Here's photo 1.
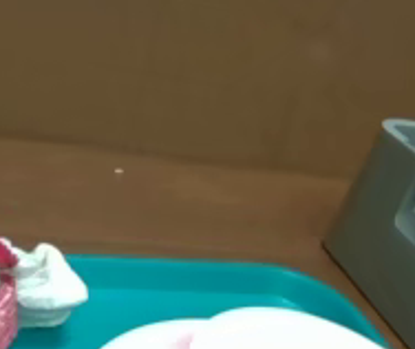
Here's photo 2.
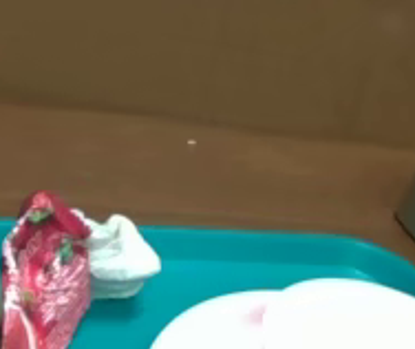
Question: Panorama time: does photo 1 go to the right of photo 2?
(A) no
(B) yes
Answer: (B) yes

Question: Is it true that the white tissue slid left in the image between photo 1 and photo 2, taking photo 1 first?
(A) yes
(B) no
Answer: (B) no

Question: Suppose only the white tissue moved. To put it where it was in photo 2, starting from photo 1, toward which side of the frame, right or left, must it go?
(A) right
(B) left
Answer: (A) right

